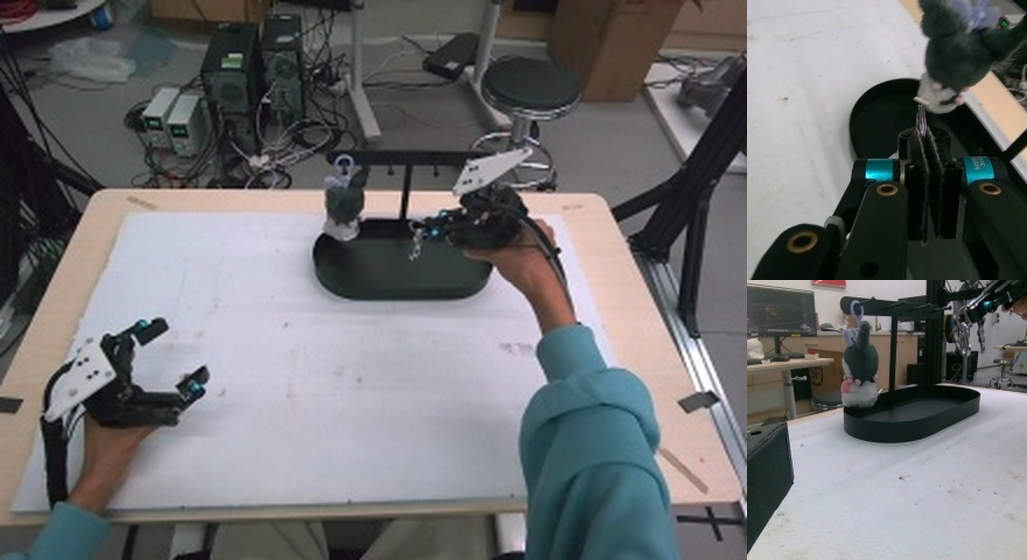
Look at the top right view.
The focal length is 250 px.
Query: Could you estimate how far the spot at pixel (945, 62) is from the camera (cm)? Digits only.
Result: 22.7
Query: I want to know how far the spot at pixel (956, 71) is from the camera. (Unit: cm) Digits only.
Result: 22.8
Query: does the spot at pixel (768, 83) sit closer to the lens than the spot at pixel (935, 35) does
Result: no
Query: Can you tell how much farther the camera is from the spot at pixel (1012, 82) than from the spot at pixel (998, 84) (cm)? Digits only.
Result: 97.1
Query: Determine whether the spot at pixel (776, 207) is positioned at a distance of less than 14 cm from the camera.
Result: no
